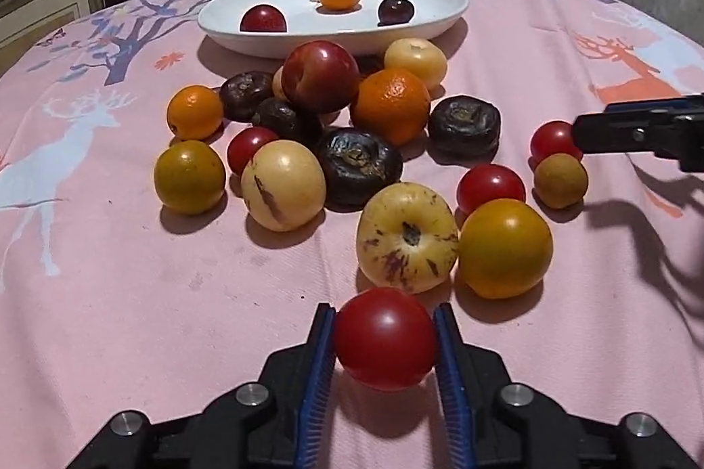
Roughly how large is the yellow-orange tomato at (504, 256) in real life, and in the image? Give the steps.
True span: about 3.7 cm
Opposite edges: (504, 199), (504, 298)
Span in the image = 298 - 199 = 99 px
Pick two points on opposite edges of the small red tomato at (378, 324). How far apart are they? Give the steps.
True span: about 2.9 cm
Opposite edges: (366, 290), (403, 388)
Span in the image = sqrt((403 - 366)^2 + (388 - 290)^2) = 105 px
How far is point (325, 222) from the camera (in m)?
0.191
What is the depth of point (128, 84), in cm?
31.5
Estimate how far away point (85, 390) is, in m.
0.121
